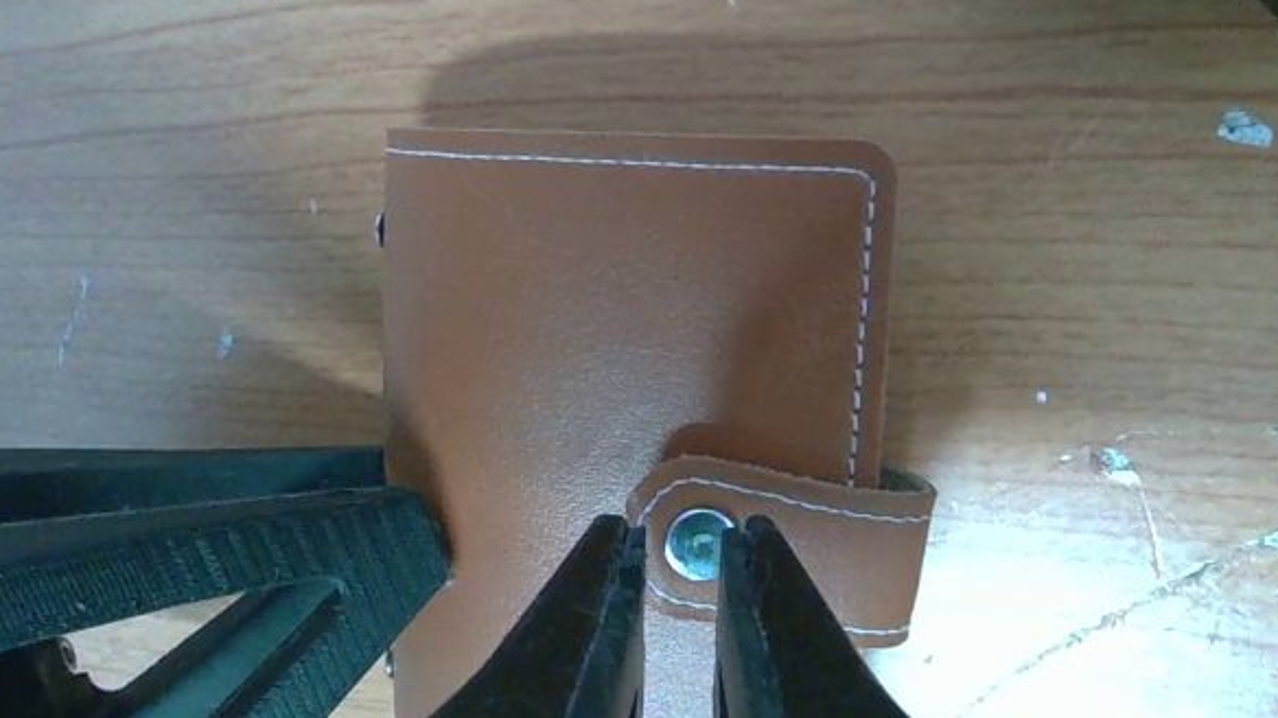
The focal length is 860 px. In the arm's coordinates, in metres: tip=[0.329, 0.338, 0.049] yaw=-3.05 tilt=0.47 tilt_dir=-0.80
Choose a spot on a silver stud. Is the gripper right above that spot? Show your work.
Silver stud: pixel (694, 533)
Where the gripper would land: (724, 506)
Error right in the picture: about -0.003 m
Error up in the picture: about -0.004 m
Picture right, in the arm's axes = (cos(yaw), sin(yaw)) = (cos(-3.05), sin(-3.05)) = (-0.996, -0.091)
Picture up, in the arm's axes = (-sin(yaw), cos(yaw)) = (0.091, -0.996)
Move = error right * picture right + error up * picture up = -0.003 * (-0.996, -0.091) + (-0.004) * (0.091, -0.996) = (0.003, 0.004) m
New position = tip + move = (0.329, 0.338) + (0.003, 0.004) = (0.332, 0.342) m
Distance to move = sqrt(0.003^2 + 0.004^2) = 0.005 m
Lined up (within 0.02 m)? 0.005 < 0.02, so yes
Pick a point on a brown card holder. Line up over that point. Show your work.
Brown card holder: pixel (637, 325)
Where the gripper would land: (724, 506)
Error right in the picture: about -0.012 m
Error up in the picture: about 0.022 m
Picture right, in the arm's axes = (cos(yaw), sin(yaw)) = (cos(-3.05), sin(-3.05)) = (-0.996, -0.091)
Picture up, in the arm's axes = (-sin(yaw), cos(yaw)) = (0.091, -0.996)
Move = error right * picture right + error up * picture up = -0.012 * (-0.996, -0.091) + 0.022 * (0.091, -0.996) = (0.014, -0.021) m
New position = tip + move = (0.329, 0.338) + (0.014, -0.021) = (0.343, 0.317) m
Distance to move = sqrt(0.014^2 + (-0.021)^2) = 0.025 m
Lined up before moving (within 0.02 m)? 0.025 >= 0.02, so no
